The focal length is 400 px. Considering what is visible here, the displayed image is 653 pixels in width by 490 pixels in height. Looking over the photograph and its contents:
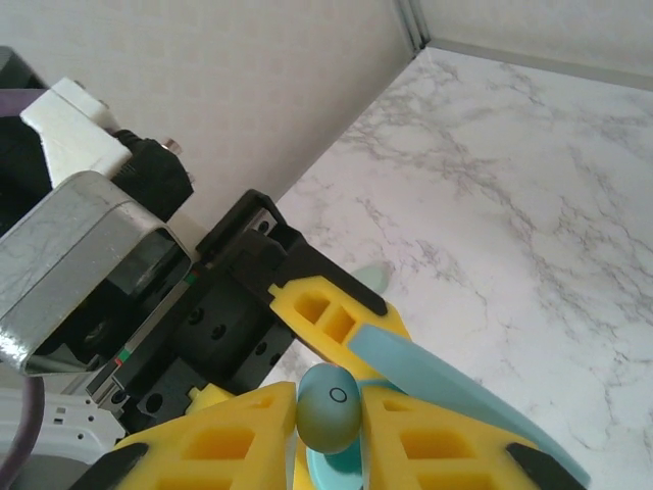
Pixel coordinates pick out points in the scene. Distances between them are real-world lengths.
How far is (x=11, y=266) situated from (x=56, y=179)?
2.8 centimetres

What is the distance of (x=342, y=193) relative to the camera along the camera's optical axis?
677mm

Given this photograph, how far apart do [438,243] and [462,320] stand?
11.4 cm

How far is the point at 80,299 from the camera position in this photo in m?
0.081

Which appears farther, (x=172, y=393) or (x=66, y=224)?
(x=172, y=393)

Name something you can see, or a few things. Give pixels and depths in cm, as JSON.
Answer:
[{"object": "case lid", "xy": [459, 389], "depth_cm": 8.2}]

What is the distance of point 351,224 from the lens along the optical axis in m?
0.634

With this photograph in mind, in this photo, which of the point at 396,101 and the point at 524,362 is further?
the point at 396,101

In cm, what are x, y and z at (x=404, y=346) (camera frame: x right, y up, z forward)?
(1.7, -2.2, 9.0)

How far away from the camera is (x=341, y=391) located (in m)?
0.091

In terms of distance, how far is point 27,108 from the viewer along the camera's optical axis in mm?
102

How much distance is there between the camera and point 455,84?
683 millimetres

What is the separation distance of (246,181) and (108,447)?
19.40 inches

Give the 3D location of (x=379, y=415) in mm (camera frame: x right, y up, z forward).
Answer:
(10, -31, 73)

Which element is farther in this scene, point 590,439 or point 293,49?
point 293,49

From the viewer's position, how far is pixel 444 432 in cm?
7.0

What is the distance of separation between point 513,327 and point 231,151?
529 millimetres

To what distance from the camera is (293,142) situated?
78.3 centimetres
